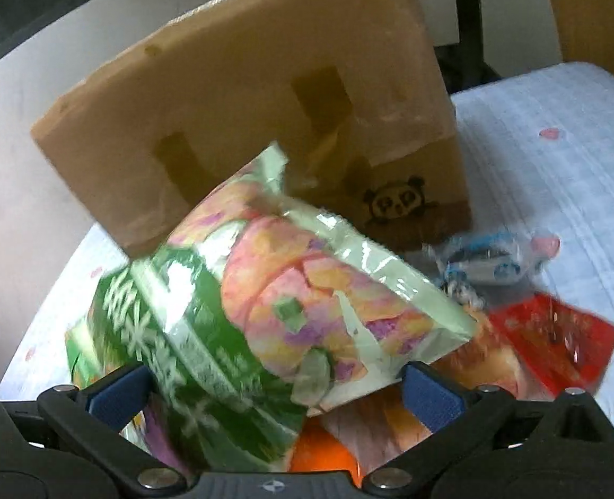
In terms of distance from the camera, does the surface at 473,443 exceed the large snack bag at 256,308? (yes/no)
no
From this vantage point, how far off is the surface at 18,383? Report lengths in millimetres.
399 mm
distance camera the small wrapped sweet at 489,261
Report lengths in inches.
9.2 in
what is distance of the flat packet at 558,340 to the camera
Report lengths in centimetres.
19.4 cm
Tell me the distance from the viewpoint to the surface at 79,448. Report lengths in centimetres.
5.9 cm
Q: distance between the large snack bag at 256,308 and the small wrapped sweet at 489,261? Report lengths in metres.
0.172 m
